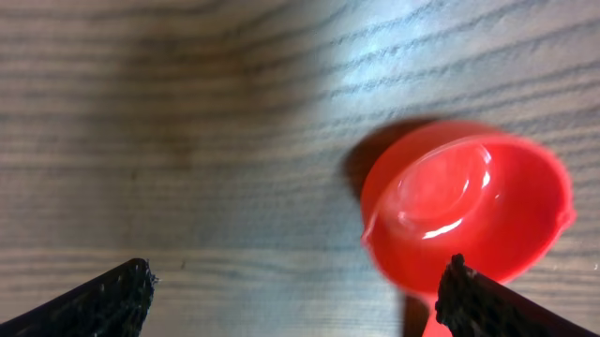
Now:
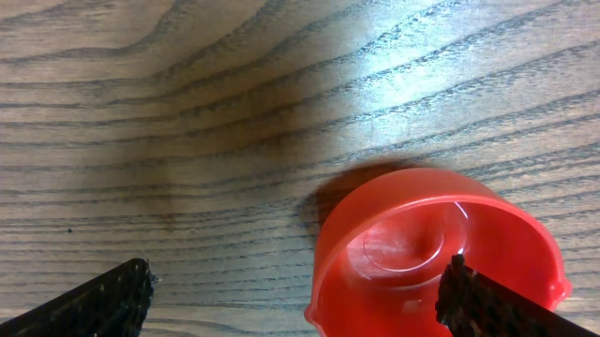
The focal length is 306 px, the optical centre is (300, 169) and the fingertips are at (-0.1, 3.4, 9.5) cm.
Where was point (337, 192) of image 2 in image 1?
[376, 146]
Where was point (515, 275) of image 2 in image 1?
[528, 209]
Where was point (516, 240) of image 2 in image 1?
[532, 176]
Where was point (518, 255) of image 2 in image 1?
[533, 191]
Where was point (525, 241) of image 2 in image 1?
[540, 176]
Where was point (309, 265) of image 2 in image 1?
[351, 209]
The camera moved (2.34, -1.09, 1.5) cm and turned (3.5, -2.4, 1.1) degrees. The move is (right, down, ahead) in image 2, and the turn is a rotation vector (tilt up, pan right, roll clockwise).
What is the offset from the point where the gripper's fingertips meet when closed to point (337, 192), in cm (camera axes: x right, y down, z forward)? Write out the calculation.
Same point in image 1: (376, 146)
Lens distortion: small
Without the rotation = (376, 146) rotated by (-3.5, 2.4, -1.1) degrees = (389, 163)
Shift in x = 389 - 337 = 52 px
Pixels from centre = 389 - 300 = 89 px
Depth = (focal length * move right - pixels from centre * move ahead) / shift = (306 * 2.34 - 89 * 1.5) / 52 = (716.04 - 133.5) / 52 = 582.54 / 52 = 11.2 cm
Right of the camera = (x - centre x) * depth / focal length = (337 - 300) * 11.2 / 306 = 1.4 cm
Down from the camera = (y - centre y) * depth / focal length = (192 - 169) * 11.2 / 306 = 0.8 cm
From the fingertips = (right, down, depth) - fingertips = (1.4, 0.8, 11.2) - (-0.1, 3.4, 9.5) = (1.5, -2.6, 1.7) cm
If I closed now, would that point be between the fingertips? no
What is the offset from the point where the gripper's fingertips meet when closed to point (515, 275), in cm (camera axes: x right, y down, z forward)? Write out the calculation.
Same point in image 1: (528, 209)
Lens distortion: small
Without the rotation = (528, 209) rotated by (-3.5, 2.4, -1.1) degrees = (552, 225)
Shift in y = 225 - 275 = -50 px
Pixels from centre = 225 - 169 = 56 px
Depth = (focal length * move down - pixels from centre * move ahead) / shift = (306 * (-1.09) - 56 * 1.5) / (-50) = (-333.54 - 84) / (-50) = -417.54 / (-50) = 8.4 cm
Right of the camera = (x - centre x) * depth / focal length = (515 - 300) * 8.4 / 306 = 5.9 cm
Down from the camera = (y - centre y) * depth / focal length = (275 - 169) * 8.4 / 306 = 2.9 cm
From the fingertips = (right, down, depth) - fingertips = (5.9, 2.9, 8.4) - (-0.1, 3.4, 9.5) = (6.0, -0.5, -1.1) cm
If I closed now, would that point be between the fingertips? no
